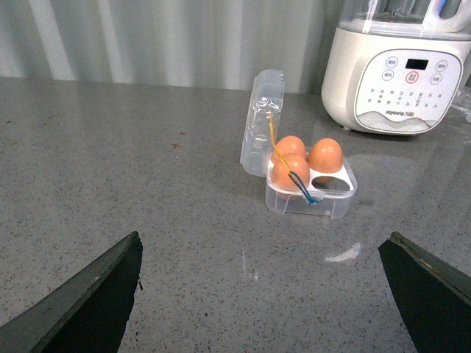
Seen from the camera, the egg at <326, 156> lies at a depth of 13.6 inches.
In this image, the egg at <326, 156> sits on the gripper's right.
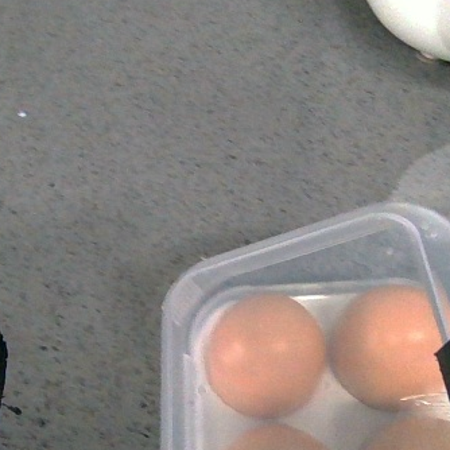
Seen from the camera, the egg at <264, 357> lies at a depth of 6.8 inches.
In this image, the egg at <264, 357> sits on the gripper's right.
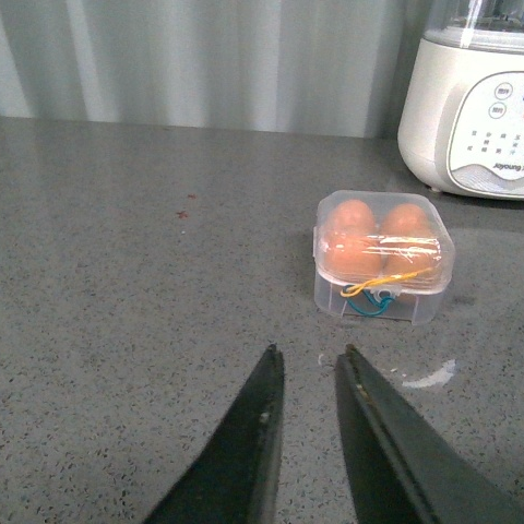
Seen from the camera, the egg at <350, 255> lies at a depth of 12.1 inches.
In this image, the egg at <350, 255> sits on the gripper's right.
